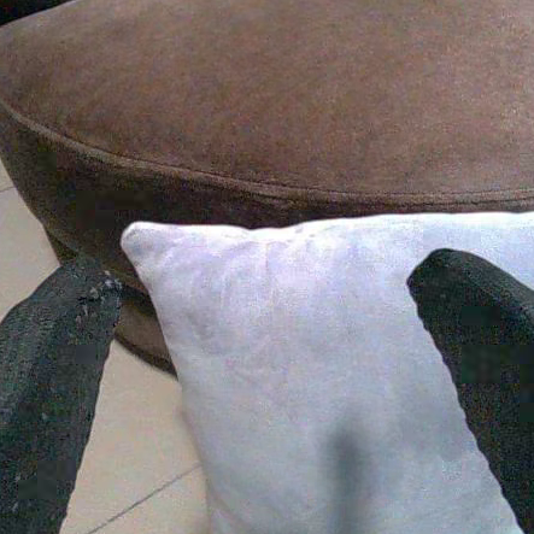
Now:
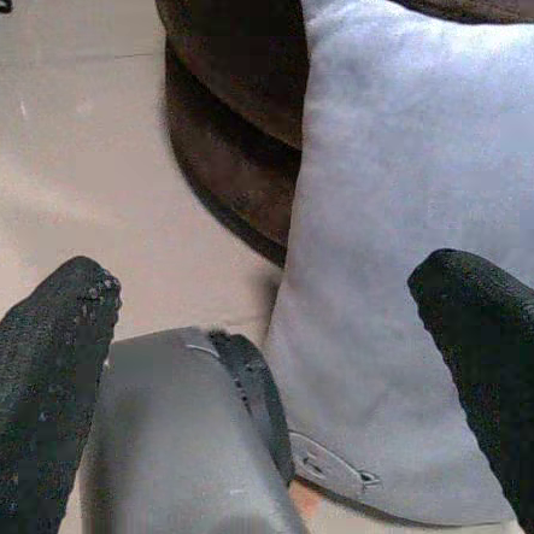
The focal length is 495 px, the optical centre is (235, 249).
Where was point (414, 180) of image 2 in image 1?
[289, 429]
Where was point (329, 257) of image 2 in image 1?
[231, 496]
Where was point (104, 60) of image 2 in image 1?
out of view
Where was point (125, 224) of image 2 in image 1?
hidden
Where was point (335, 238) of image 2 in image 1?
[230, 480]
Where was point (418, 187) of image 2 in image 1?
[296, 435]
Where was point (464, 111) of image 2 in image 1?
[319, 353]
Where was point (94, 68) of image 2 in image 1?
out of view
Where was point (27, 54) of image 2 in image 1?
out of view
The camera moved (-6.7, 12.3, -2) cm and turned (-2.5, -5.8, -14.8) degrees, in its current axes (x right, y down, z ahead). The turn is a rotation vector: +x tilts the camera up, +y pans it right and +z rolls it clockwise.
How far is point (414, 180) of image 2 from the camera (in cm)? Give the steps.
Match in image 1: (289, 429)
Lens distortion: small
Corrected for the turn = (289, 429) rotated by (2.5, 5.8, 14.8) degrees = (293, 421)
Shift in y = 421 - 180 = 241 px
Pixels from centre = 421 - 249 = 172 px
Depth = (focal length * move down - pixels from centre * move ahead) / shift = (495 * 12.3 - 172 * (-2)) / 241 = (6088.5 - (-344)) / 241 = 6432.5 / 241 = 26.7 cm
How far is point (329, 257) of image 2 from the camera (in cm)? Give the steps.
Match in image 1: (231, 496)
Lens distortion: small
Corrected for the turn = (231, 496) rotated by (2.5, 5.8, 14.8) degrees = (221, 467)
Shift in y = 467 - 257 = 210 px
Pixels from centre = 467 - 249 = 218 px
Depth = (focal length * move down - pixels from centre * move ahead) / shift = (495 * 12.3 - 218 * (-2)) / 210 = (6088.5 - (-436)) / 210 = 6524.5 / 210 = 31.1 cm
